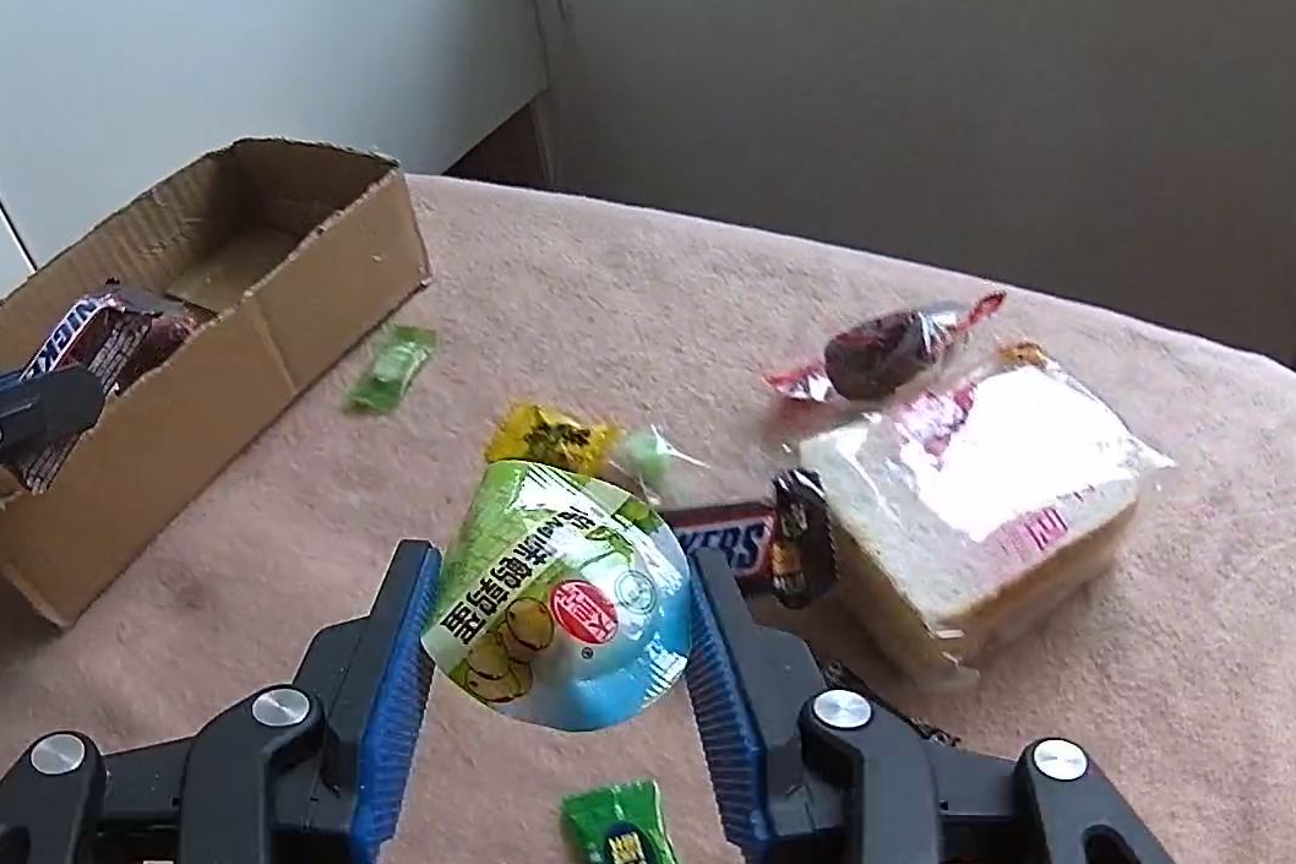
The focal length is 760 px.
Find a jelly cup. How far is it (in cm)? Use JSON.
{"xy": [562, 612], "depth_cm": 10.0}
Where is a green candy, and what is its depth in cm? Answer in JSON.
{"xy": [630, 863], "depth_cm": 16.2}
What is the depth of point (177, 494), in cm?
27.5
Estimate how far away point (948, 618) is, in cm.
17.1
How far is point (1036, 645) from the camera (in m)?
0.19
